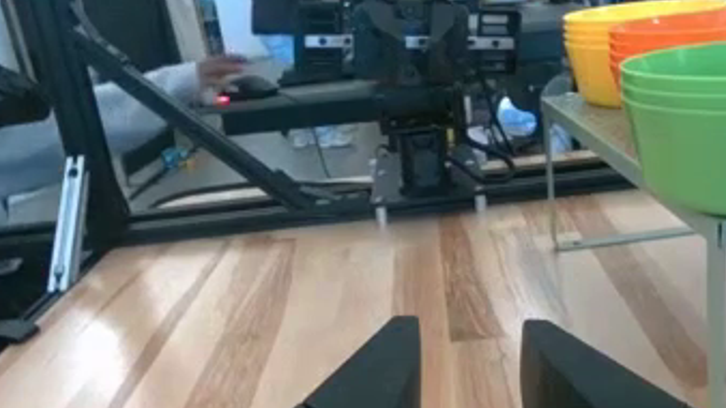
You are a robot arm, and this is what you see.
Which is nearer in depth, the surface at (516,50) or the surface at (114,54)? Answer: the surface at (516,50)
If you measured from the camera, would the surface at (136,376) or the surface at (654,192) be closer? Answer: the surface at (654,192)
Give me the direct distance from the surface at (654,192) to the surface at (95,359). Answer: 42.6 centimeters
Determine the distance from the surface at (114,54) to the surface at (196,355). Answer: 36.0 centimeters
